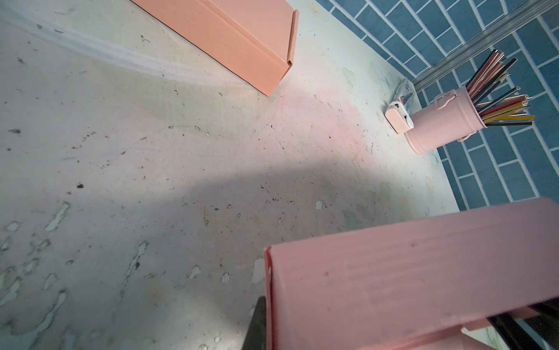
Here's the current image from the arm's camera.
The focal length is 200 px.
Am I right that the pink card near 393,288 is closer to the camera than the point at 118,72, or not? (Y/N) Y.
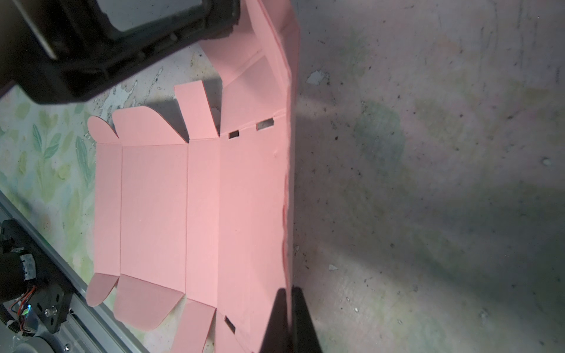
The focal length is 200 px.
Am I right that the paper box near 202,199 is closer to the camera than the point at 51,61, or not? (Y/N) N.
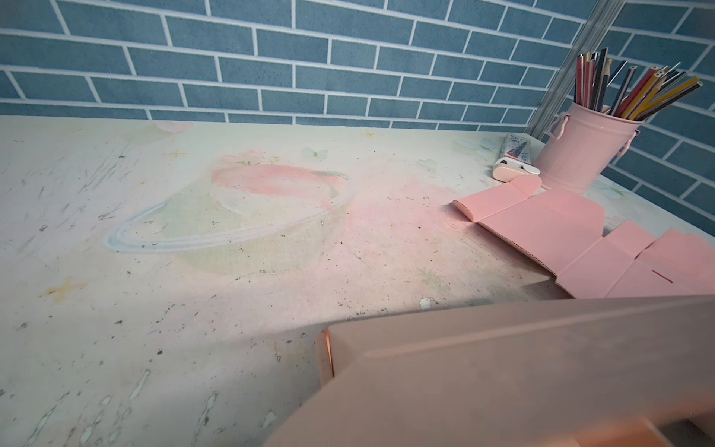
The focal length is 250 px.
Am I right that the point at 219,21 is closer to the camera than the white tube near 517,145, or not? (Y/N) Y.
